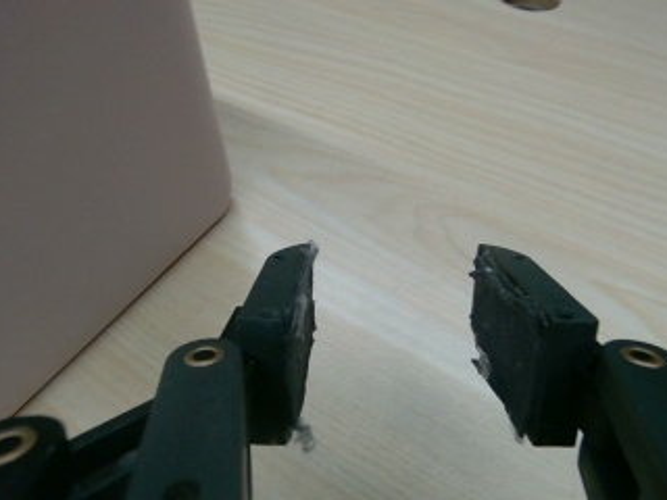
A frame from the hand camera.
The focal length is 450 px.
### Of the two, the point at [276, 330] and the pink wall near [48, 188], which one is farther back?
The pink wall near [48, 188].

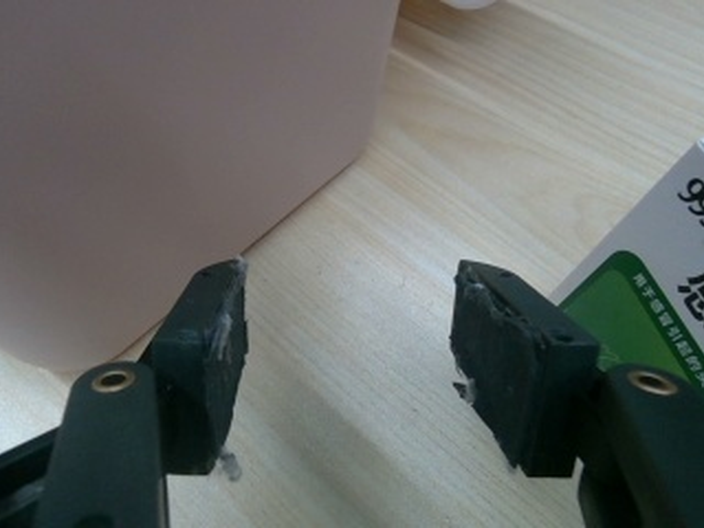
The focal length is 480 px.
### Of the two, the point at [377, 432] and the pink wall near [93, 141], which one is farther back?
The point at [377, 432].

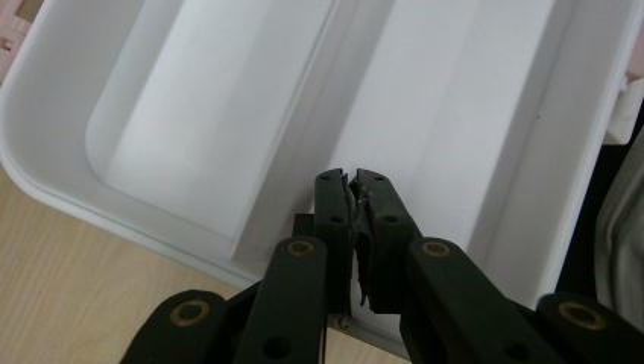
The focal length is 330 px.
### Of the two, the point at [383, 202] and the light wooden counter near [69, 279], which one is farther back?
The light wooden counter near [69, 279].

